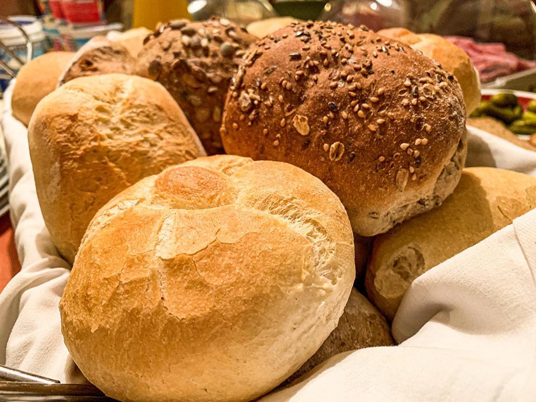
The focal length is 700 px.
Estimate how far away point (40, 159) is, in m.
0.292
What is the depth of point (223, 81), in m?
0.340
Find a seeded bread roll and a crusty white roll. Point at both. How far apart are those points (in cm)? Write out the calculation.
Seeded bread roll: at (352, 118), depth ≈ 27.3 cm
Crusty white roll: at (102, 146), depth ≈ 28.9 cm
Gap across the image ≈ 10.2 cm
Depth gap = 28.9 − 27.3 = 1.6 cm
Distance = √(gap across the image² + depth gap²) = √(10.2² + 1.6²) = 10.3 cm
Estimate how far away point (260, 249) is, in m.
0.230
